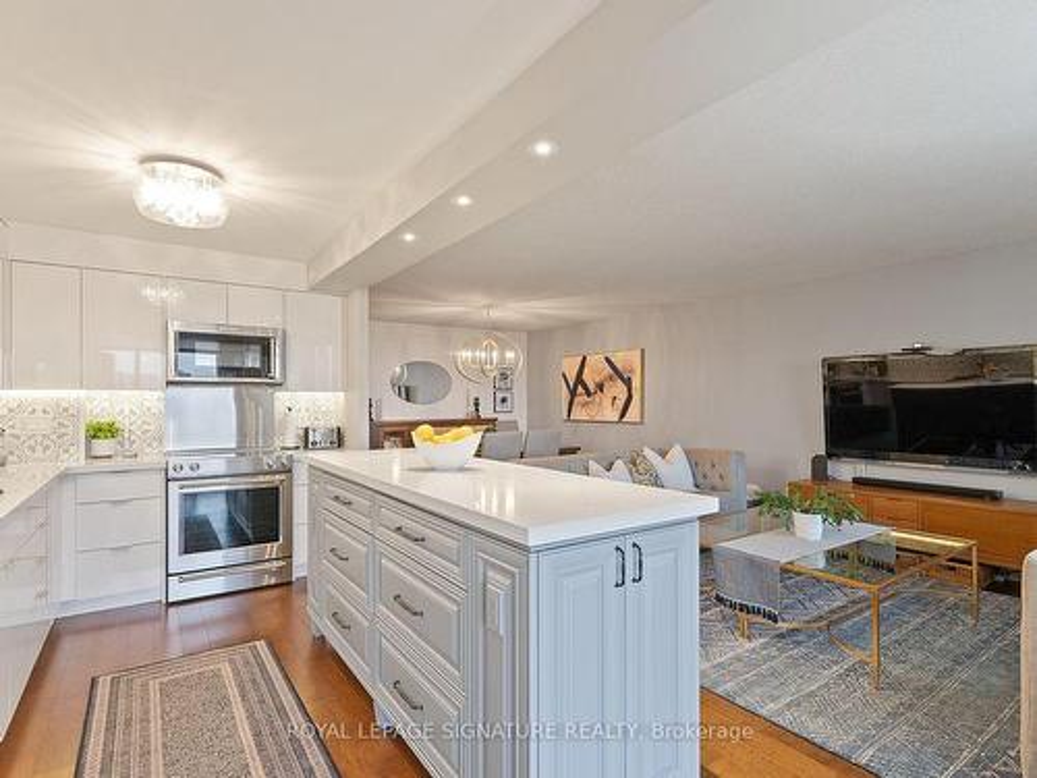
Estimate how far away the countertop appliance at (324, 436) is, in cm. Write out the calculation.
Endpoints: (302, 438), (342, 437)
Real span ≈ 32.9 cm
Span in pixels = √((342 - 302)² + (438 - 437)²) = 40 px
Focal length ≈ 560 px
Distance from the camera = focal length · real span / span in pixels = 560 · 32.9 / 40 = 460.6 cm
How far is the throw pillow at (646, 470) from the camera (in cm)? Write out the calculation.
Endpoints: (641, 449), (654, 486)
Real span ≈ 33.4 cm
Span in pixels = √((654 - 641)² + (486 - 449)²) = 39 px
Distance from the camera = focal length · real span / span in pixels = 560 · 33.4 / 39 = 479.6 cm
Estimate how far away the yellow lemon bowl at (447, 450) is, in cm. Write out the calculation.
Endpoints: (415, 451), (481, 439)
Real span ≈ 29.7 cm
Span in pixels = √((481 - 415)² + (451 - 439)²) = 67 px
Distance from the camera = focal length · real span / span in pixels = 560 · 29.7 / 67 = 248.2 cm
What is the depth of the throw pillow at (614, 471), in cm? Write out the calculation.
Endpoints: (587, 472), (631, 472)
Real span ≈ 34.0 cm
Span in pixels = 631 - 587 = 44 px
Distance from the camera = focal length · real span / span in pixels = 560 · 34.0 / 44 = 432.7 cm
